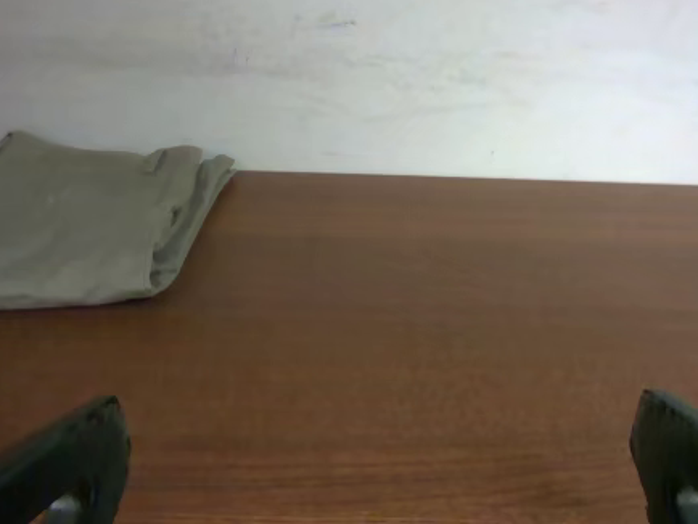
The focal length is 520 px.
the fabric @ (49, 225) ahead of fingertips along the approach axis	327mm.
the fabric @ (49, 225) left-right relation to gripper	Left.
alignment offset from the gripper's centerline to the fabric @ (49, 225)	Left 286mm, down 114mm.
